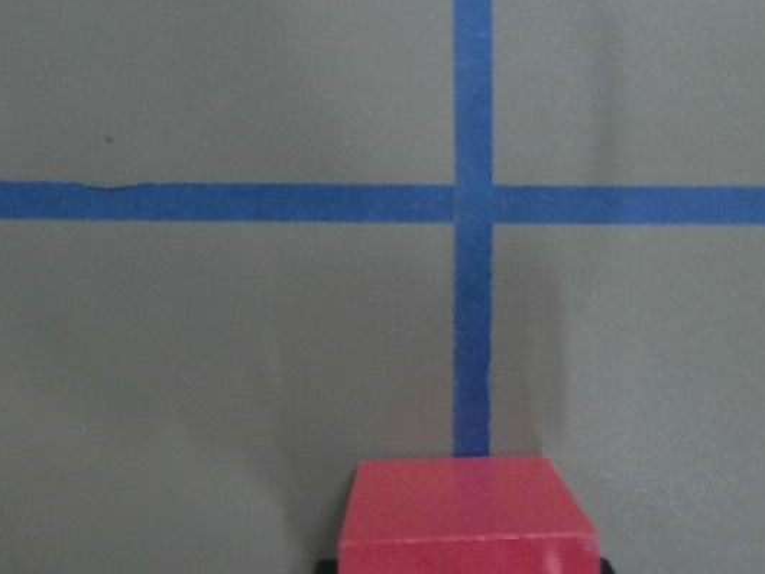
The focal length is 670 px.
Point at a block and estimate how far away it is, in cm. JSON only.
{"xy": [499, 515], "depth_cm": 14.0}
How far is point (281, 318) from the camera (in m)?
0.179
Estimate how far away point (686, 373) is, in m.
0.179
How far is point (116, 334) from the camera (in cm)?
18.0
